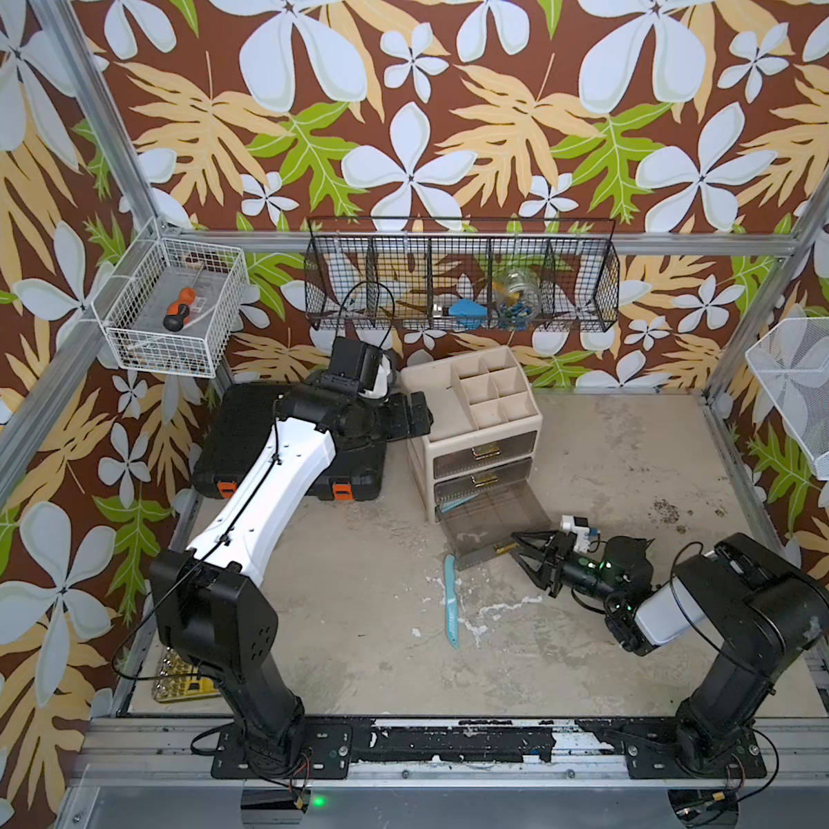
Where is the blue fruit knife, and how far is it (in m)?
(451, 584), 0.920 m
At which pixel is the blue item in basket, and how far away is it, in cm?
(468, 311), 96.9 cm
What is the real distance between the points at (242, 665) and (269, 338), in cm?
84.0
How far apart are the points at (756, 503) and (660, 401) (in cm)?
30.5
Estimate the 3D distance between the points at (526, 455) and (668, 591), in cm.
34.9
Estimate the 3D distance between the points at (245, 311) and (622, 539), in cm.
88.6
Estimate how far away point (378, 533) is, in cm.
99.9
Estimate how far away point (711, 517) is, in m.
1.033
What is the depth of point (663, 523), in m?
1.013
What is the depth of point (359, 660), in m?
0.851
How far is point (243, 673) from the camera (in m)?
0.475
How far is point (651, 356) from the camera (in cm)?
119.1
